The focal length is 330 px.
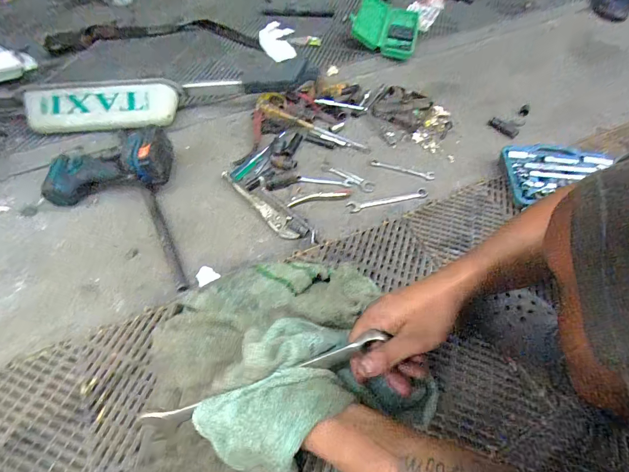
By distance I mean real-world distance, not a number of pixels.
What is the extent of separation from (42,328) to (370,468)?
0.559 metres

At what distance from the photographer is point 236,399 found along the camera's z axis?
12.17 inches

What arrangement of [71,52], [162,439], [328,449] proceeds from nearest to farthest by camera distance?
[328,449], [162,439], [71,52]

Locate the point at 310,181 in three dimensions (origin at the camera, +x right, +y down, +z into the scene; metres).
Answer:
(-0.009, -0.120, 0.729)

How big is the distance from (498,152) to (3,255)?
1070mm

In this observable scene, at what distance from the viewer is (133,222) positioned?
64.7cm

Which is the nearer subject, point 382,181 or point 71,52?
point 382,181

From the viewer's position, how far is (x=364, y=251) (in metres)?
0.625

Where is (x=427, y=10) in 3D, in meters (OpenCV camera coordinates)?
(0.359, -0.718, 1.042)

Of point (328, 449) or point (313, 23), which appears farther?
point (313, 23)

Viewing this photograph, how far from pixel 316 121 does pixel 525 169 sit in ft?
1.598

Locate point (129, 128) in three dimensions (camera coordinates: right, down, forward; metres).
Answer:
(-0.435, -0.253, 0.768)

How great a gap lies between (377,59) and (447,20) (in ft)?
1.067

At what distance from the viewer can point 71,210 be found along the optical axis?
66.2cm

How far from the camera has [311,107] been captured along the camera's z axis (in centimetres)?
84.8

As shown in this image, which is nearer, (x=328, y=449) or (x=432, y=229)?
(x=328, y=449)

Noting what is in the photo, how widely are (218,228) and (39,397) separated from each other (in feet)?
1.207

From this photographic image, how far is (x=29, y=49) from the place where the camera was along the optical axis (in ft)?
3.102

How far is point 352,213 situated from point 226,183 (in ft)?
0.907

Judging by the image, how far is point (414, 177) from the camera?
740mm

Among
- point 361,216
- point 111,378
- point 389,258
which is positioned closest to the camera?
point 111,378

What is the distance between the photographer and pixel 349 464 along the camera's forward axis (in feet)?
0.881

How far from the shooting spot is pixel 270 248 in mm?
639
